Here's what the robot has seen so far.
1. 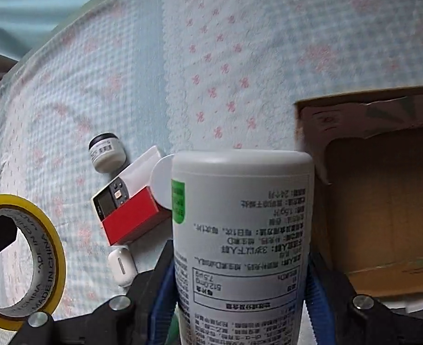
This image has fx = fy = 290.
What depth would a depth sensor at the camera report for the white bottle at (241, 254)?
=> around 7.9 centimeters
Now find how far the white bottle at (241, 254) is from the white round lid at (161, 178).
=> around 27.2 centimeters
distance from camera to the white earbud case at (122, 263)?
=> around 38.8 centimeters
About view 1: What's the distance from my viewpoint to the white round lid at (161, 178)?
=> around 34.2 centimeters
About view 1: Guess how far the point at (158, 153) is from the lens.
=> around 38.4 centimeters
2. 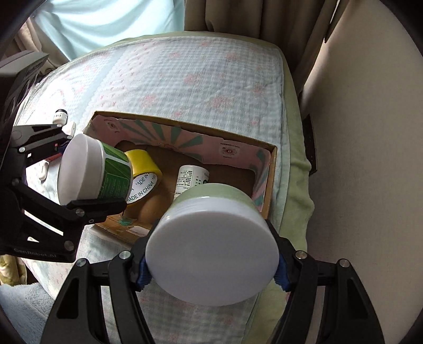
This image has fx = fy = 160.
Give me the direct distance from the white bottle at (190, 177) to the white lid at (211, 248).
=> around 17.1 centimeters
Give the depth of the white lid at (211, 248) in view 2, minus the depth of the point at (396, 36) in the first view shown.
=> -20.9 centimeters
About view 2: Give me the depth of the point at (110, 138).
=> around 27.0 centimeters
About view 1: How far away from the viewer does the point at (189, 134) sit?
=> around 38.3 centimeters
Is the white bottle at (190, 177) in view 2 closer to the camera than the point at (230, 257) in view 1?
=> no
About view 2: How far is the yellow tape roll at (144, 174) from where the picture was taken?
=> around 23.0 centimeters
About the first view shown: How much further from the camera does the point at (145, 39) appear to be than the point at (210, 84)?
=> around 7.3 centimeters
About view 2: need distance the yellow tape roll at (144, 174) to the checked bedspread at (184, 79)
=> around 26.9 centimeters
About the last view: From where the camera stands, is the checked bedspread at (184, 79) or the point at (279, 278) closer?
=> the point at (279, 278)
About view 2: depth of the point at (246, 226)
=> around 6.9 centimeters
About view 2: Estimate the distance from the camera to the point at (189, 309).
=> around 22.0 centimeters
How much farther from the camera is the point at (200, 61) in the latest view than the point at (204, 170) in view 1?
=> 28.2 centimeters
